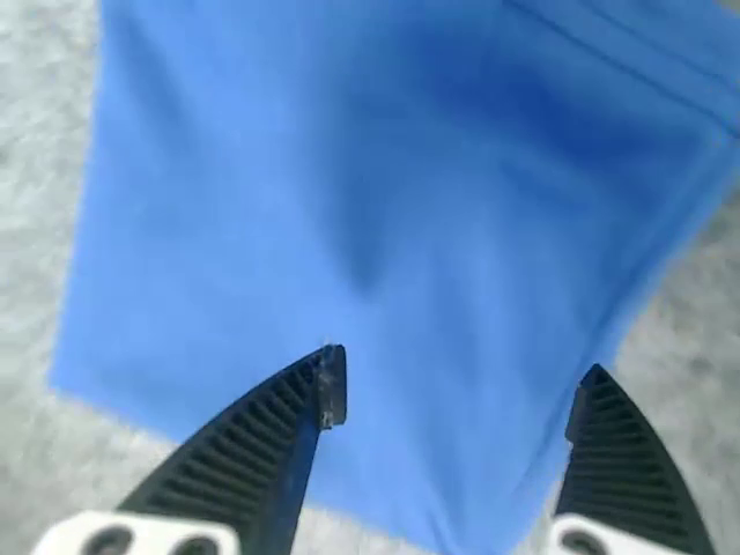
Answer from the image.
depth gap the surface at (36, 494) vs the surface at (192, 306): 0.061 metres
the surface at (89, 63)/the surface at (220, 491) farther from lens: the surface at (89, 63)
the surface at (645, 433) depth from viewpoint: 0.096 metres
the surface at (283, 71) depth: 0.142 metres
